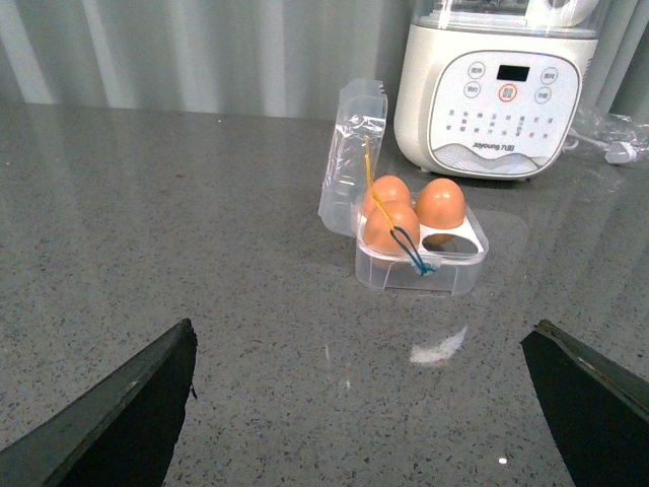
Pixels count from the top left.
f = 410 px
Any idea how far the white kitchen machine near <497, 91> is from pixel <514, 35> in centimetres? Leave out the unit.
5.5
Estimate the camera's range to pixel <198, 61>. In centimetres, please. Leave out the unit.
69.6
